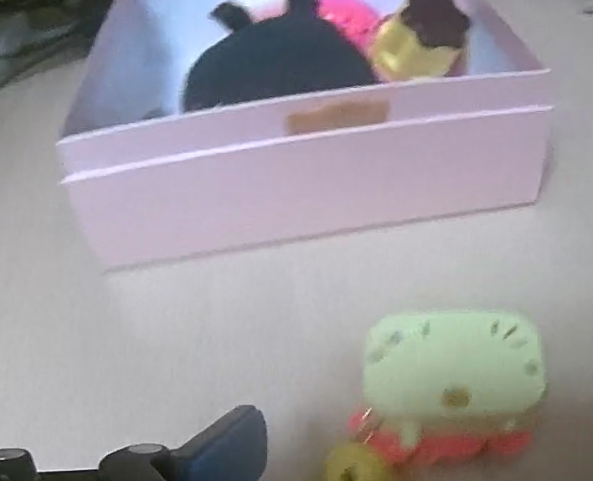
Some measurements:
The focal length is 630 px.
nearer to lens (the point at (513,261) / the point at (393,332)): point at (393,332)
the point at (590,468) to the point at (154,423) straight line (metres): 0.147
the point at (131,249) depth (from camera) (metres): 0.257
